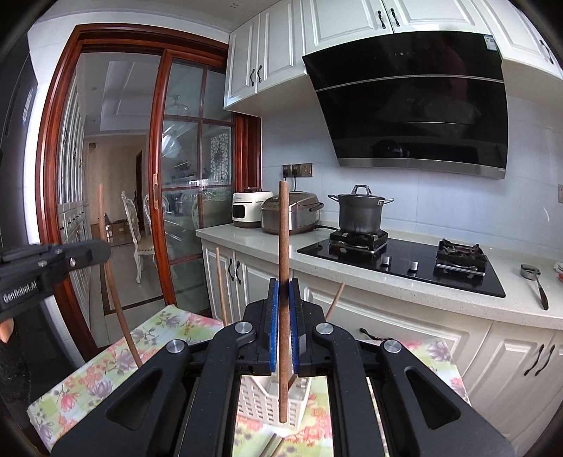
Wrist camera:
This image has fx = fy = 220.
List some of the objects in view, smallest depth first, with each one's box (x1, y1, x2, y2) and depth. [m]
- white plastic basket: [238, 375, 311, 431], 0.234 m
- black gas stove: [297, 230, 506, 298], 0.572 m
- black cooking pot: [328, 185, 394, 234], 0.838 m
- silver rice cooker: [261, 191, 324, 235], 1.154 m
- silver rice cooker: [232, 191, 273, 228], 1.308 m
- white dining chair: [121, 191, 154, 283], 2.252 m

